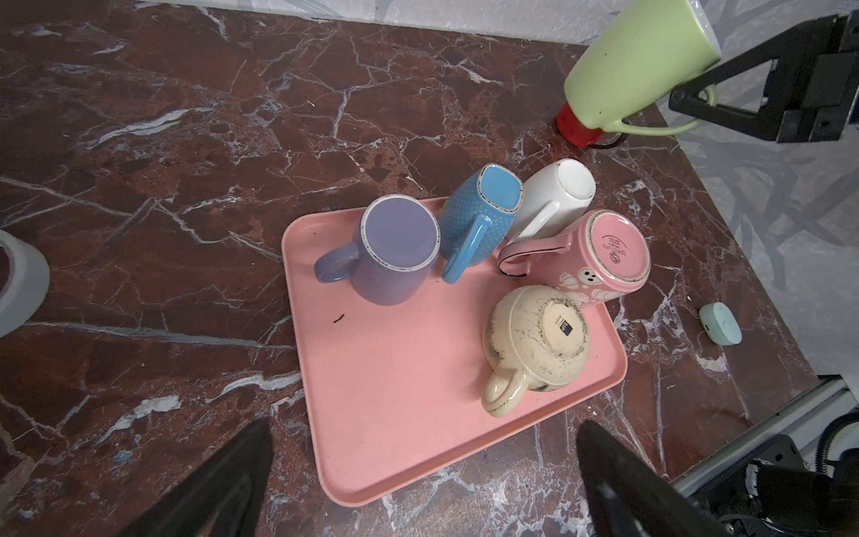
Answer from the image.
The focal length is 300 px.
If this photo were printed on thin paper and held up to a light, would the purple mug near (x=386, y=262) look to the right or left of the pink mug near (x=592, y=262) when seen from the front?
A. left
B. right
A. left
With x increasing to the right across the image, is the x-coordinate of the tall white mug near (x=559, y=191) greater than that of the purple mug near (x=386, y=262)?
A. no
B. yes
B. yes
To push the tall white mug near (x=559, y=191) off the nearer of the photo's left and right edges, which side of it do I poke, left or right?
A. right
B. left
B. left
